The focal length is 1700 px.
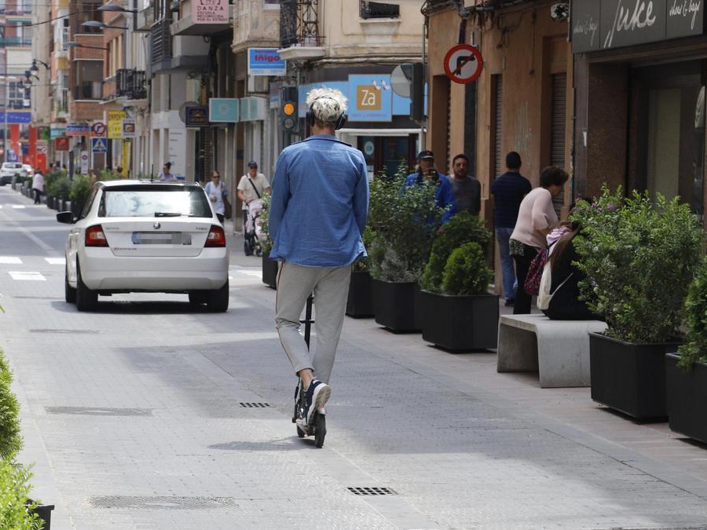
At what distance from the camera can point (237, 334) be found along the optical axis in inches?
649

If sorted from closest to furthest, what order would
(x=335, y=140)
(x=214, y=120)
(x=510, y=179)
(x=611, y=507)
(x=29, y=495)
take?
(x=29, y=495)
(x=611, y=507)
(x=335, y=140)
(x=510, y=179)
(x=214, y=120)

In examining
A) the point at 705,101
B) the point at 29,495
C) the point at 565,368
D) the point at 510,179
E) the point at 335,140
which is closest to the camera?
the point at 29,495

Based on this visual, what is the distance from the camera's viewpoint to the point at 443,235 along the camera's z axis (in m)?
14.9

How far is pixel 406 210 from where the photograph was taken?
643 inches

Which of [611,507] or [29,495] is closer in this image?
[29,495]

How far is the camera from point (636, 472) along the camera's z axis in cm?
855

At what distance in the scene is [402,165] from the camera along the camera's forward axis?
17219 mm

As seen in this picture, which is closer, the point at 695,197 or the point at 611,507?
the point at 611,507

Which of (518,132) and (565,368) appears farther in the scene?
(518,132)

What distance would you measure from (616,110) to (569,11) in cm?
130

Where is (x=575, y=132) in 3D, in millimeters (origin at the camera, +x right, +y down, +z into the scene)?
(2439, -1460, 18748)

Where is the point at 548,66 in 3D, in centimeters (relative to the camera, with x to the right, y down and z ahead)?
(237, -241, 2068)

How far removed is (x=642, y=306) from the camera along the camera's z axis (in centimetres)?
1022

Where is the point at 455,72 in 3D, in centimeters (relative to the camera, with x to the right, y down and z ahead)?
(130, -246, 2180)

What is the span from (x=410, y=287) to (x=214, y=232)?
353 centimetres

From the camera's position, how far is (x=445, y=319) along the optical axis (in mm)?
14568

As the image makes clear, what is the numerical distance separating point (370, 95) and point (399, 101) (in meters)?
0.69

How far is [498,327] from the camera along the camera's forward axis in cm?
1398

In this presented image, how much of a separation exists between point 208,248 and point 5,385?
12828 millimetres

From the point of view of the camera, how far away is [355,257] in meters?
9.45

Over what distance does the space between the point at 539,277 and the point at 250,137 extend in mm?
38101

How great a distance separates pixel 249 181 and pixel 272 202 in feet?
77.0
